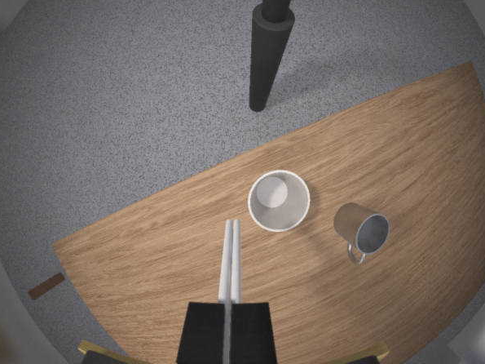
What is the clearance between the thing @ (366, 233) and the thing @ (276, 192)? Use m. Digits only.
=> 0.09
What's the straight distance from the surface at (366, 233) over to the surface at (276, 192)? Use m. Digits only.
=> 0.20
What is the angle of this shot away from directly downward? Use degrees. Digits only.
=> 6
